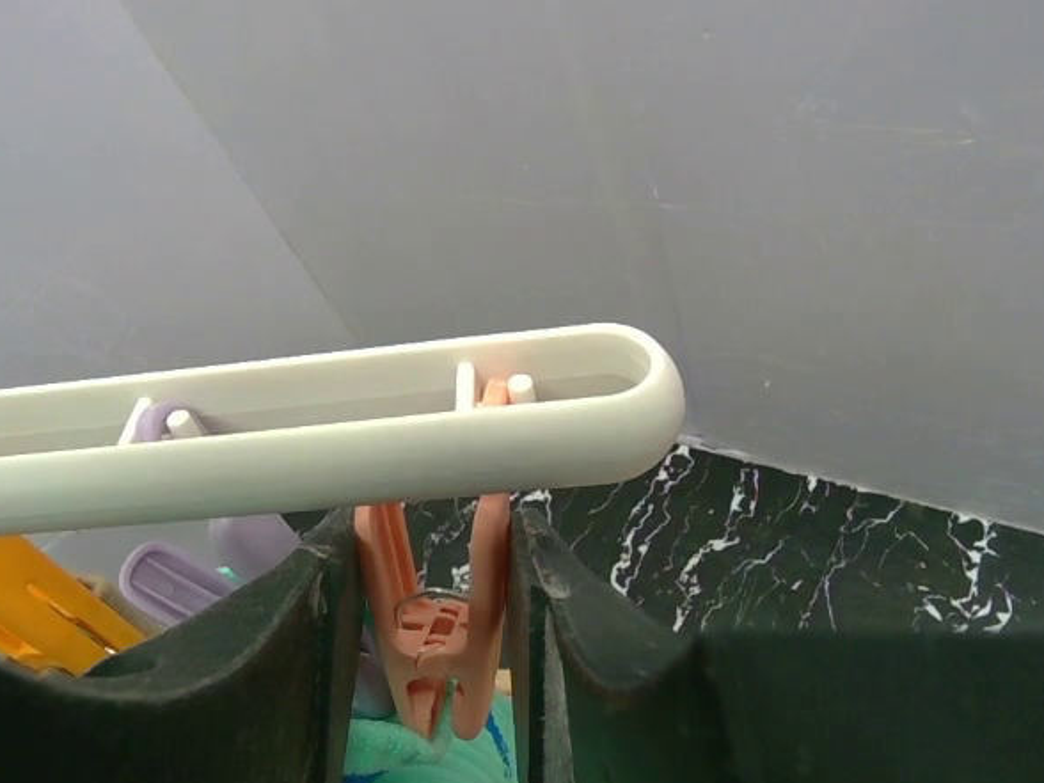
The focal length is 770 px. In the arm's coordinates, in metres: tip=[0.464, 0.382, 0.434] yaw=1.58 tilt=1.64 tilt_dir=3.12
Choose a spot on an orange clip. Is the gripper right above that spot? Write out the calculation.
Orange clip: at (439, 629)
Spot straight below the gripper: (434, 525)
Offset right in the image ≈ -0.001 m
Offset up in the image ≈ -0.019 m
Image right, in the arm's axes = (cos(yaw), sin(yaw)) = (cos(1.58), sin(1.58)) = (-0.009, 1.000)
Image up, in the arm's axes = (-sin(yaw), cos(yaw)) = (-1.000, -0.009)
Move = offset right × image right + offset up × image up = -0.001 × (-0.009, 1.000) + (-0.019) × (-1.000, -0.009) = (0.019, -0.001) m
Goal = tip + move = (0.464, 0.382) + (0.019, -0.001) = (0.483, 0.381) m
Length of the move = √(0.019² + (-0.001)²) = 0.019 m
Lined up (within 0.02 m)? 0.019 < 0.02, so yes
